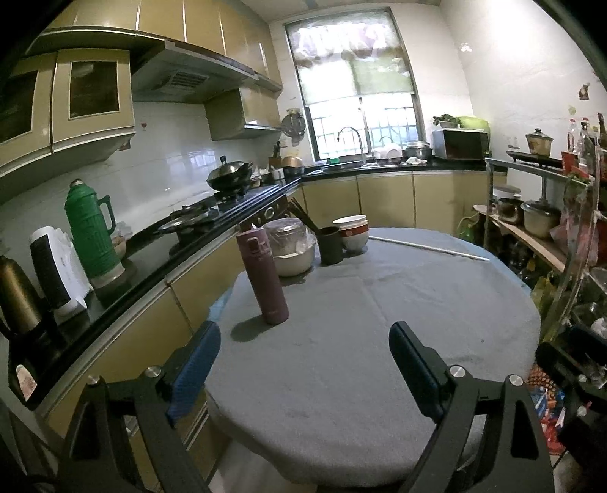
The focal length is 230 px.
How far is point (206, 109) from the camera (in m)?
1.355
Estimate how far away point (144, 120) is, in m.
0.885
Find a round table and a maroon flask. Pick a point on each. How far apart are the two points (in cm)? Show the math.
Round table: pixel (379, 341), depth ~ 40.4 cm
Maroon flask: pixel (264, 281), depth ~ 46.6 cm
Offset in the image plane ~ 25.0 cm
Depth offset = 46.6 - 40.4 = 6.2 cm
Distance = sqrt(offset in the image plane**2 + depth offset**2) = sqrt(25.0**2 + 6.2**2) = 25.8 cm
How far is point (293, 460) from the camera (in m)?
0.233
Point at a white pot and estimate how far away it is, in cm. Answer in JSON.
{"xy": [292, 258], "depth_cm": 64.2}
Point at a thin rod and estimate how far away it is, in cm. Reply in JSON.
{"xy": [429, 248], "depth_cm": 67.4}
